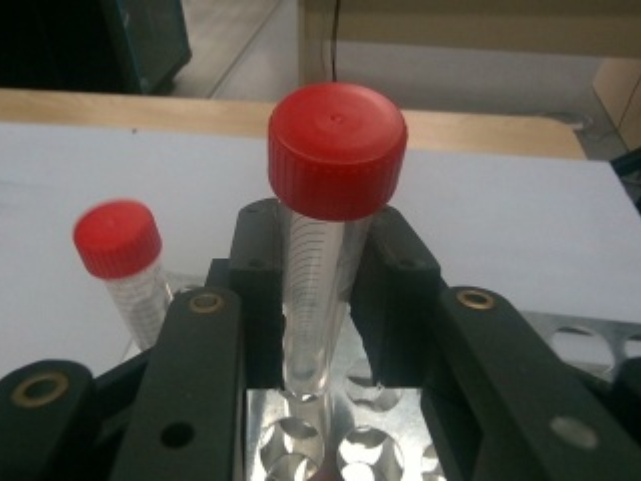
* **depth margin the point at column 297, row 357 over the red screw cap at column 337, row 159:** 4.5 centimetres.
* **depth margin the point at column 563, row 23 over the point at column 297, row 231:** 123.5 centimetres.
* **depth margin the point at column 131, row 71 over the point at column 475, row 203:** 114.9 centimetres.
